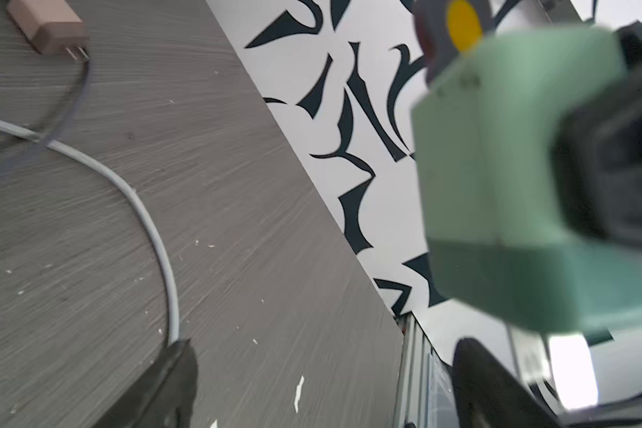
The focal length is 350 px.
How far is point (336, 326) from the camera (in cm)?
49.2
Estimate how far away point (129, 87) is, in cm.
37.7
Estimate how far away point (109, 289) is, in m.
0.260
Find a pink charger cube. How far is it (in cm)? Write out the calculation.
Pixel: (48, 22)
Edge pixels: (28, 42), (70, 6)
Apparent size = √((70 - 28)² + (42 - 6)²) = 55 px
Actual size ≈ 4.6 cm
Depth = focal length · actual size / apparent size = 350 · 4.6 / 55 = 29.3 cm
